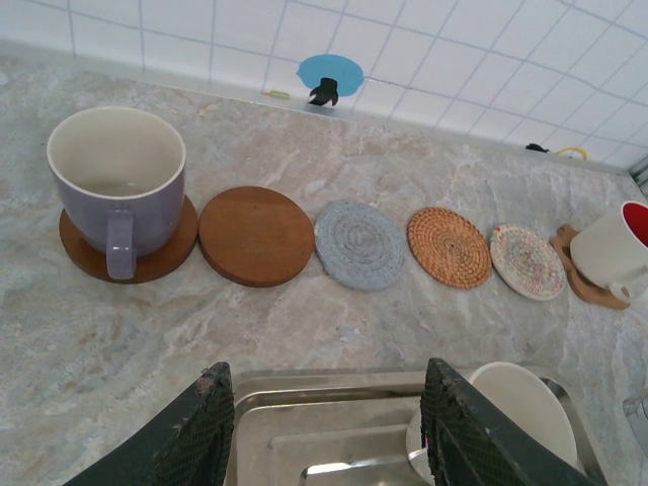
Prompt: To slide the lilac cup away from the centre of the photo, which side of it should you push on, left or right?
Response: right

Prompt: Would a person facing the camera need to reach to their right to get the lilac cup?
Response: yes

